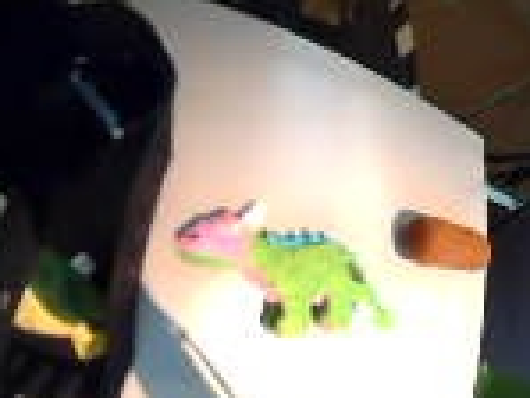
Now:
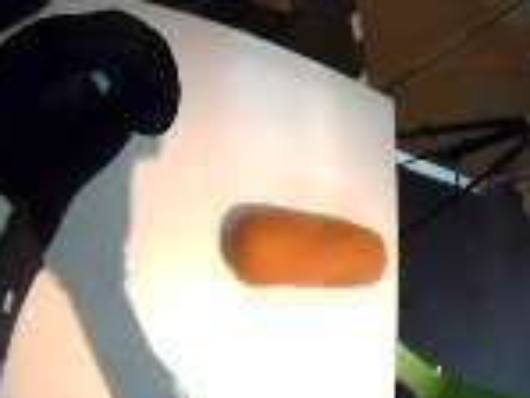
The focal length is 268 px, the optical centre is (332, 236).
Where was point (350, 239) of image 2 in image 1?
[470, 246]
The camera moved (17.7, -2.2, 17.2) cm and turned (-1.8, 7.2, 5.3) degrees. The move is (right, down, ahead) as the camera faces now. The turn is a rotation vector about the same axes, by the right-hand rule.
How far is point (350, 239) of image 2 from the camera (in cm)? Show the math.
In image 1: (470, 246)
Lens distortion: too large to triangulate
Depth by eye ≈ 33.0 cm
